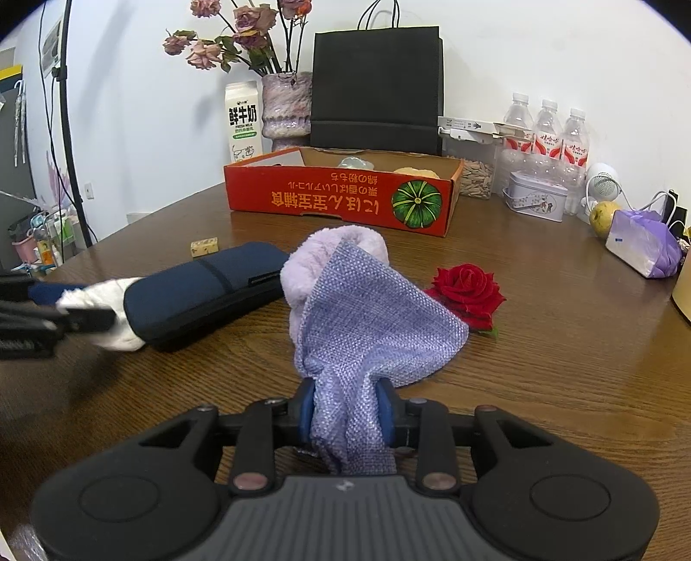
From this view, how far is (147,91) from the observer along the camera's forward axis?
0.747 m

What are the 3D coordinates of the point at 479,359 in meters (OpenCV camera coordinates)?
(0.086, 0.031, 0.195)

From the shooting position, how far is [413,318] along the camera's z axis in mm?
164

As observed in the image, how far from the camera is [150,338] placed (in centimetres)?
17.9

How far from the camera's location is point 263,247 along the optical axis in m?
0.265

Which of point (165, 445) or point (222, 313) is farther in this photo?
point (222, 313)

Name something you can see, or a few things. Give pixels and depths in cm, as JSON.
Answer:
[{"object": "pear", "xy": [605, 218], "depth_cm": 38.1}, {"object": "black paper bag", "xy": [376, 86], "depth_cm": 48.1}, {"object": "purple woven cloth", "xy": [372, 319], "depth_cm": 16.0}, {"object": "small yellow block", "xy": [204, 247], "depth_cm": 32.2}, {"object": "red rose", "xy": [469, 289], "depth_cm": 20.4}, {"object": "milk carton", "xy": [243, 123], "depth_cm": 56.7}]

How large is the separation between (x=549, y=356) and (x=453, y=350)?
8.9cm

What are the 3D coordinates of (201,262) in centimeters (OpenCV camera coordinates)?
(-11.3, -3.8, 22.9)

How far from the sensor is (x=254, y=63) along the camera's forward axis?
0.511m

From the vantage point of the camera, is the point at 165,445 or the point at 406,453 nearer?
the point at 165,445

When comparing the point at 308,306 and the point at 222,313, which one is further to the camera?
the point at 222,313

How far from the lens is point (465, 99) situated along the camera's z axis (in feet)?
1.702

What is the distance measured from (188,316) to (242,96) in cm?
57.7

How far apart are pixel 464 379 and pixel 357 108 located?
21.36 inches

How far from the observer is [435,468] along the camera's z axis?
0.201ft

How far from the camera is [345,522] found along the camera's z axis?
4.6 centimetres

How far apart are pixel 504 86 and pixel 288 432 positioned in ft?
2.306
